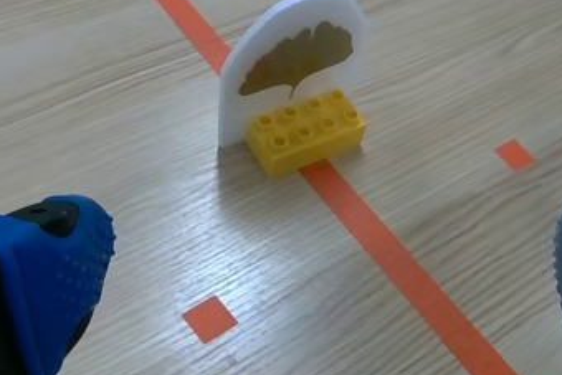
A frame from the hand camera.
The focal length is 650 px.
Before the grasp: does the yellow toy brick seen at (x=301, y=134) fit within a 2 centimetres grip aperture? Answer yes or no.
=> No.
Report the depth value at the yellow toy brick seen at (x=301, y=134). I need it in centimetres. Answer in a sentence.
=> The yellow toy brick seen at (x=301, y=134) lies at roughly 37.6 centimetres from the camera.
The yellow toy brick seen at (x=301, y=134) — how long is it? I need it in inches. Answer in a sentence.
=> Measured along its longest side, the yellow toy brick seen at (x=301, y=134) is about 2.7 inches.
